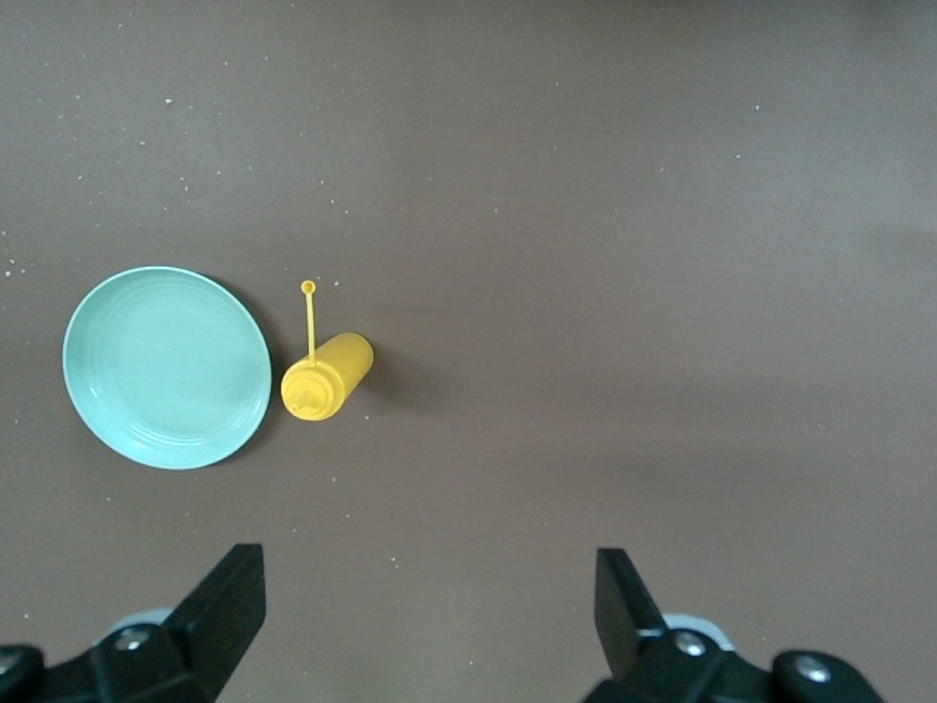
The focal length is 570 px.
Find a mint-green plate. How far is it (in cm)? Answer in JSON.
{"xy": [164, 355], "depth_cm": 55.4}
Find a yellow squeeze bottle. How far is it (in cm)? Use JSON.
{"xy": [319, 381], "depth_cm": 41.4}
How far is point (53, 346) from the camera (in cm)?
55.7
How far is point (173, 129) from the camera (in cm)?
52.1
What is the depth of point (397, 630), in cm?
61.8
